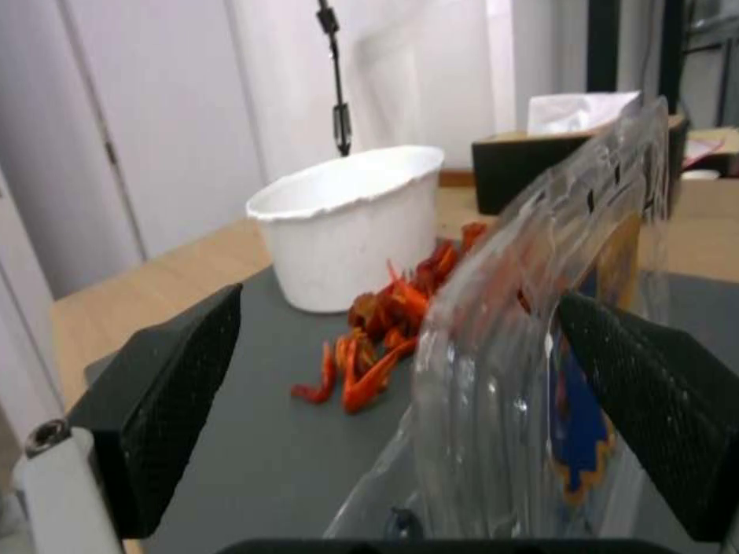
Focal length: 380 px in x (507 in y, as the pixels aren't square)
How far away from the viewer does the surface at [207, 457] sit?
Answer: 0.275 m
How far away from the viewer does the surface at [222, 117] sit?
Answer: 1.175 m
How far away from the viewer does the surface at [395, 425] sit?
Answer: 0.259 m
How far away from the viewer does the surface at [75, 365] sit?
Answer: 0.443 m
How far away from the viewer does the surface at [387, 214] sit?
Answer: 0.359 m
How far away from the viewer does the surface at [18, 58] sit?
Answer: 0.875 m
